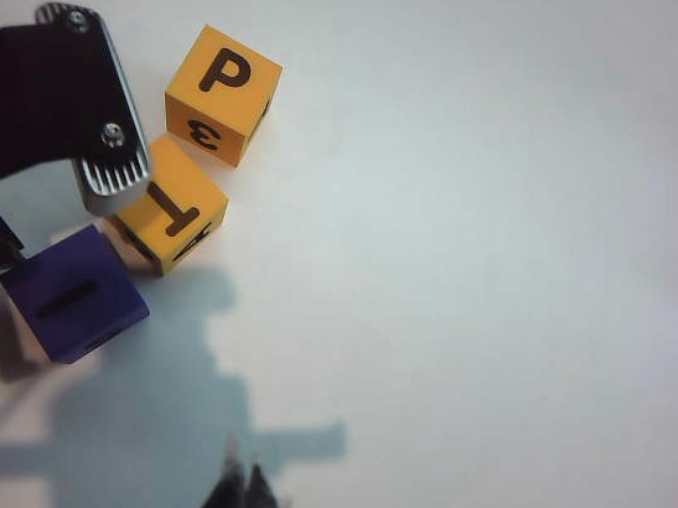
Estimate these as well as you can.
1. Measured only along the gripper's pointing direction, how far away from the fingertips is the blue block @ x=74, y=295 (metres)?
0.166
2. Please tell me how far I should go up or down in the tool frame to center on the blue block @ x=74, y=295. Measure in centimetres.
down by 8.0
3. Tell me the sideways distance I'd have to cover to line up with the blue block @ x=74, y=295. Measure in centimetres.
left by 10.5
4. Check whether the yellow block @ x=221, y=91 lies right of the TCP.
no
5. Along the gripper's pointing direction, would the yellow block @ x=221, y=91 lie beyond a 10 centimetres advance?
yes
